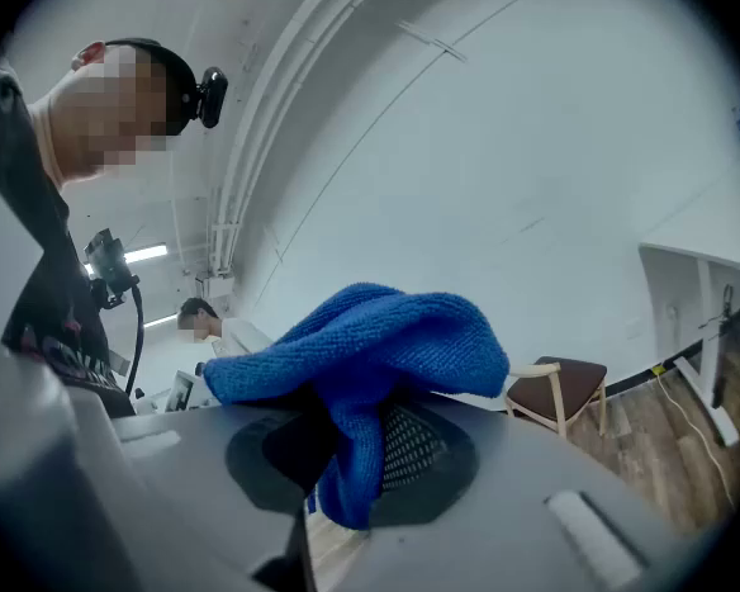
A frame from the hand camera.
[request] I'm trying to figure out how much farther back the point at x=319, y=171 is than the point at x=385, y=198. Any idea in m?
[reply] 0.3 m
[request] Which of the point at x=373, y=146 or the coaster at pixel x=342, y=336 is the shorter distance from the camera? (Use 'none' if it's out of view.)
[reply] none
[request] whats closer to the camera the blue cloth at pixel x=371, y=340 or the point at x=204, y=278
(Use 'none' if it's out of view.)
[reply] the blue cloth at pixel x=371, y=340
